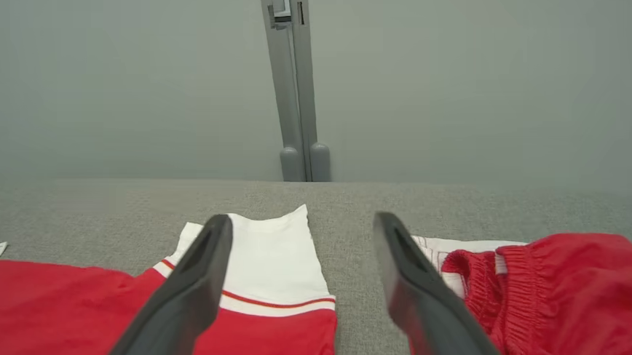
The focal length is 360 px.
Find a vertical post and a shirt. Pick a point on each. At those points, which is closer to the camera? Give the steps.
Vertical post: pixel (290, 79), depth ≈ 58.4 cm
Shirt: pixel (41, 327), depth ≈ 25.5 cm
Depths: 25.5 < 58.4
Closer: shirt
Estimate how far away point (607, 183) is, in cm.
59.8
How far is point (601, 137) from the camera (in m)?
0.547
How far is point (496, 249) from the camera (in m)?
0.253
